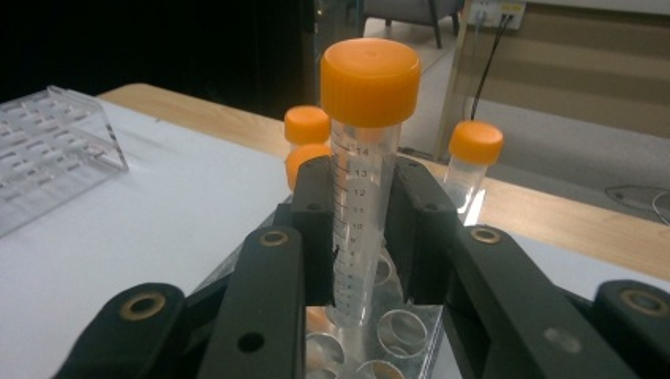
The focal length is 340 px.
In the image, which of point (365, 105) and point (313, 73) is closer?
point (365, 105)

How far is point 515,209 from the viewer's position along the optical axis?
0.332m

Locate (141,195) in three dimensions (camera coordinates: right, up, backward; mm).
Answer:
(-179, -5, -317)

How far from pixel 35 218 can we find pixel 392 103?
352 millimetres

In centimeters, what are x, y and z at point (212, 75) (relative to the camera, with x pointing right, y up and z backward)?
(-52.6, 49.4, -147.6)

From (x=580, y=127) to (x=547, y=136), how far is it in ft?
0.855

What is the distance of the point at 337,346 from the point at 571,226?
11.27 inches

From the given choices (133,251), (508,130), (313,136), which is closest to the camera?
(313,136)

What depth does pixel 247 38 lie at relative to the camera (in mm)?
1284

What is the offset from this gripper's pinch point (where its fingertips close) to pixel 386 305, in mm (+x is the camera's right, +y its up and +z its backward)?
(12, -41, -29)

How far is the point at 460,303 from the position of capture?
7.4 cm

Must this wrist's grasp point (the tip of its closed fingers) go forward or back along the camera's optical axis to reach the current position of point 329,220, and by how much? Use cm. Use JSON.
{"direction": "back", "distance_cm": 3.8}

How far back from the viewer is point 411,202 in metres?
0.078

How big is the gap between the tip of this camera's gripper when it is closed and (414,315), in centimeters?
5.6

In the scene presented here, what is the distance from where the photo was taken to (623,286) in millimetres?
61

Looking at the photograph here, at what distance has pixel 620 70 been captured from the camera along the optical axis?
42.01 inches

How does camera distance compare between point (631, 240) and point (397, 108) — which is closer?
point (397, 108)

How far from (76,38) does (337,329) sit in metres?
1.300

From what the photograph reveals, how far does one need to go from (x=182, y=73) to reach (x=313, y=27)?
58.7 centimetres

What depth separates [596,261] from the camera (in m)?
0.259

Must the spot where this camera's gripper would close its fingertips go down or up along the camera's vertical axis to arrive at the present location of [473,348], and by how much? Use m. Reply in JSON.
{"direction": "down", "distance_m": 0.025}

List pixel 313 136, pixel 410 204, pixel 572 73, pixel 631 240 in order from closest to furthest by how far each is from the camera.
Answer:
pixel 410 204, pixel 313 136, pixel 631 240, pixel 572 73

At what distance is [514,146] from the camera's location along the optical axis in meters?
1.715

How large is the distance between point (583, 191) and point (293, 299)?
1.715 meters

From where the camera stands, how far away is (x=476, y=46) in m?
1.253

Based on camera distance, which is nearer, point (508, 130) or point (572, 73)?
point (572, 73)

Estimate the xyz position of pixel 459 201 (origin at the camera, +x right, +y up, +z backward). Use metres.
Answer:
(0.060, -0.006, -0.166)
